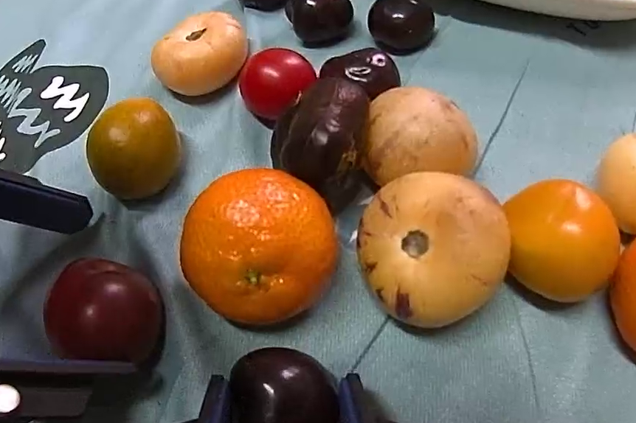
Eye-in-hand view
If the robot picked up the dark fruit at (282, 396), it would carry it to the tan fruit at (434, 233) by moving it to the right in the frame.
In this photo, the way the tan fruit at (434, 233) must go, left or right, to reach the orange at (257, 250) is left.
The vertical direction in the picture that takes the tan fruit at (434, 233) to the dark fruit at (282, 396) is down.
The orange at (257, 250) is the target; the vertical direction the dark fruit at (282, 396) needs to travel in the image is up.
